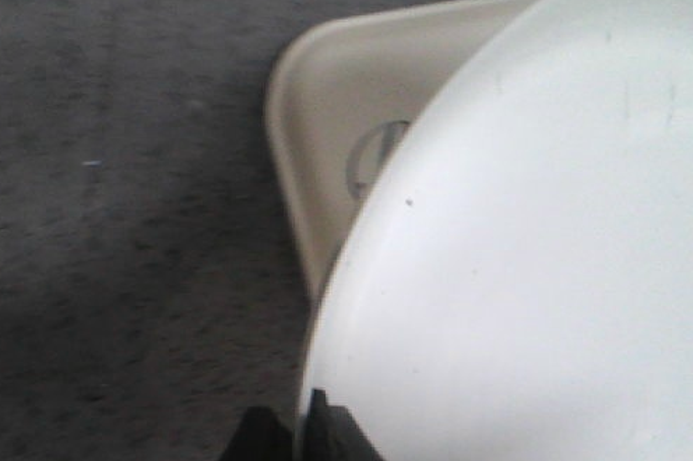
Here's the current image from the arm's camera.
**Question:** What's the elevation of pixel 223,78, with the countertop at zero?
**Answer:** 0.0 cm.

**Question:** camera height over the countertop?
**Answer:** 22.7 cm.

